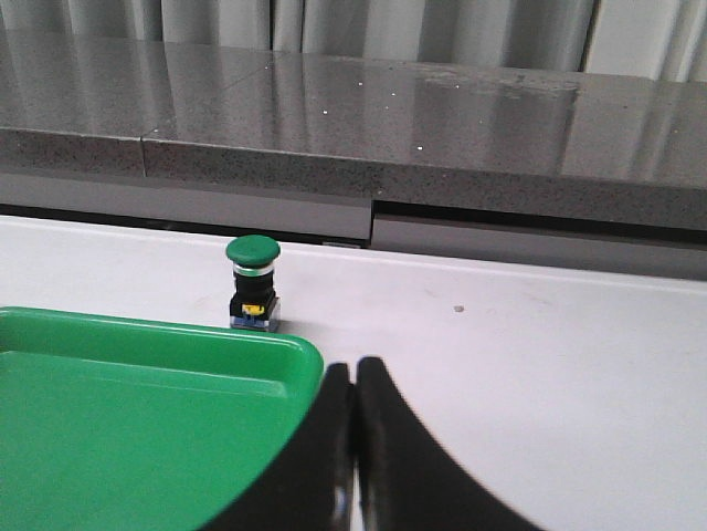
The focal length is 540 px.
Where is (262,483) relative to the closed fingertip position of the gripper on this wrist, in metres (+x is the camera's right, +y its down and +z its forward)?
(-0.014, -0.002, -0.045)

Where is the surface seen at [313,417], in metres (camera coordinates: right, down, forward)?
(-0.006, 0.027, 0.088)

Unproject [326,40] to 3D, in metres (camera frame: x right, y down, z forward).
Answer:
(-0.043, -0.387, 0.998)

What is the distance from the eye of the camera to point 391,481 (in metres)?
0.071

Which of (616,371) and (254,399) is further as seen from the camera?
(616,371)

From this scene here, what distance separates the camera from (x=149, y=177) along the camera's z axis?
0.534 meters

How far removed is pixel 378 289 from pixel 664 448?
0.241m

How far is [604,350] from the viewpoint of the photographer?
16.85 inches

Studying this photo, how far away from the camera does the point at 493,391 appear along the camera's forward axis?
380mm

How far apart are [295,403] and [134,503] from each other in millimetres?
109

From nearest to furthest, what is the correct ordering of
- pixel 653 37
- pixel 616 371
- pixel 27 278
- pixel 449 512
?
pixel 449 512 < pixel 616 371 < pixel 27 278 < pixel 653 37

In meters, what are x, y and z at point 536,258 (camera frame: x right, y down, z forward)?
(0.186, 0.006, 0.544)

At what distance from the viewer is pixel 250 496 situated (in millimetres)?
68

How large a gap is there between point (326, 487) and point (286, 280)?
1.405 feet

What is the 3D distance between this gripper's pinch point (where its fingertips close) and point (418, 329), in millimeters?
328

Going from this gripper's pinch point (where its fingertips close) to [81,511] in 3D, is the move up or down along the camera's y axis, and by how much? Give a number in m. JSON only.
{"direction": "down", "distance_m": 0.100}

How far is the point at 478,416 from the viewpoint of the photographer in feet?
1.177

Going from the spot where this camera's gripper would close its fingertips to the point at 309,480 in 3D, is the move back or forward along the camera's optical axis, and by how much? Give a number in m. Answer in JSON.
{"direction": "back", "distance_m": 0.045}

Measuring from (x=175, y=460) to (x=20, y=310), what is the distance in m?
0.171

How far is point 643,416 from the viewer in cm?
36.7

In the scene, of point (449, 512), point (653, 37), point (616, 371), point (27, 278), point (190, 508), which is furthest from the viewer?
point (653, 37)

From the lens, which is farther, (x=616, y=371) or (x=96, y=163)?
(x=96, y=163)

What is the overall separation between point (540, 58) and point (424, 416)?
897 mm

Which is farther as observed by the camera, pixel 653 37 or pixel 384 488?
pixel 653 37

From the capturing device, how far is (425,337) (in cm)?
42.9

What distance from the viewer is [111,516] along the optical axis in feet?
0.918

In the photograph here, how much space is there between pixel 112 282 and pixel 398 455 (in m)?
0.454
